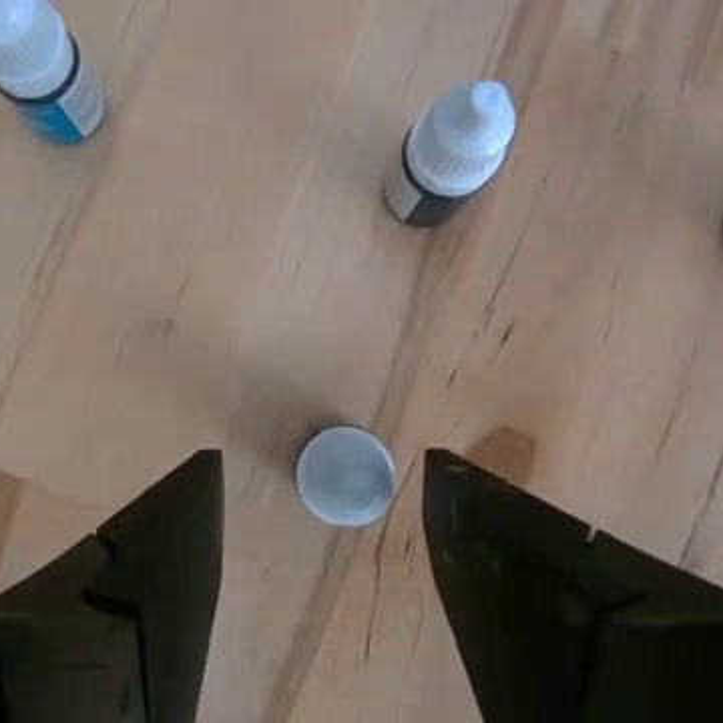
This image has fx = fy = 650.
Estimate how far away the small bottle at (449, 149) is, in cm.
11.4
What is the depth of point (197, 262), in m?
0.151
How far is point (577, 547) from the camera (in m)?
0.070
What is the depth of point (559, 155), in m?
0.152
